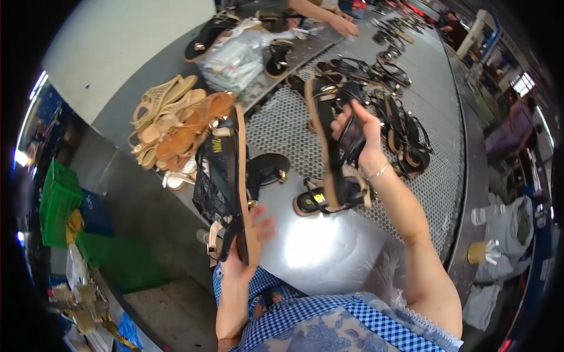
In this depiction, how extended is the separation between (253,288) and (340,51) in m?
1.04

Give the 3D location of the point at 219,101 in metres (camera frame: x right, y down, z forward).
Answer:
(-0.192, -0.221, 0.430)

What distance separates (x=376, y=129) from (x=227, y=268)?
12.93 inches

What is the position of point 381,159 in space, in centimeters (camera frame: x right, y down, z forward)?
(15.9, -3.9, 28.3)

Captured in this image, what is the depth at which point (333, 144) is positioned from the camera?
1.010 feet

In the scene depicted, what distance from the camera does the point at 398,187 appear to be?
29.5cm

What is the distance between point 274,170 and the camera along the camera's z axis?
43.9 centimetres

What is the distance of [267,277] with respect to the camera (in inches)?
18.59

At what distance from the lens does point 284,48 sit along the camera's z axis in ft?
1.89

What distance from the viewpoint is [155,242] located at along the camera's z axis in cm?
101.6

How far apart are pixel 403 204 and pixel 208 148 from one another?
430 millimetres

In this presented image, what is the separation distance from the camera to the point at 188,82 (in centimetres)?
40.8

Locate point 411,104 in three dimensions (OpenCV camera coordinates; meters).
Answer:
(0.540, -0.348, 0.614)

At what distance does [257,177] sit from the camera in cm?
42.6

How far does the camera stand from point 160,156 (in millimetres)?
374

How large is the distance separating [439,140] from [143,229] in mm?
1975
